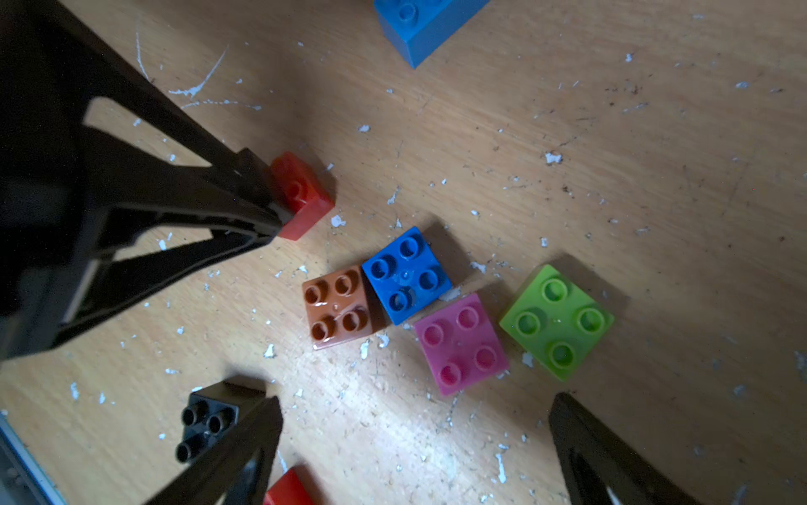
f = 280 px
Prompt: which direction does the green square @ (553, 320) need to be dragged to reach the blue square @ (404, 272), right or left?
Response: left

Prompt: If the gripper stays put, does the pink square @ (458, 337) need to shift left to align with it?
Response: yes

Prompt: If the goal is to move the gripper away from the orange brick @ (343, 318), is the correct sideways direction left or right?
Response: right

